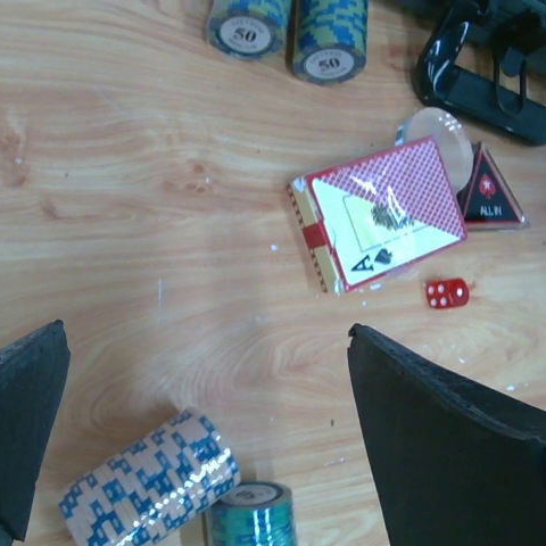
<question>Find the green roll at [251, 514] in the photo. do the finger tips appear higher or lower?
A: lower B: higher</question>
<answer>B</answer>
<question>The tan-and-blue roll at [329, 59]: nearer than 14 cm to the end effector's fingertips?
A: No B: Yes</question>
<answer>A</answer>
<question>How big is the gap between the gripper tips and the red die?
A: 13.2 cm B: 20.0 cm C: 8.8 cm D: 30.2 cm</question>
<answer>B</answer>
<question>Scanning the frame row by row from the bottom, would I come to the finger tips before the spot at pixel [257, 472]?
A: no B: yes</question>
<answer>A</answer>
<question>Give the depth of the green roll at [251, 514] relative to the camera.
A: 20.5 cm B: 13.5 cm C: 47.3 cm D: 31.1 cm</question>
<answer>A</answer>
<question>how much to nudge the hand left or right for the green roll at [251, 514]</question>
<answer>Right by 1.8 cm.</answer>
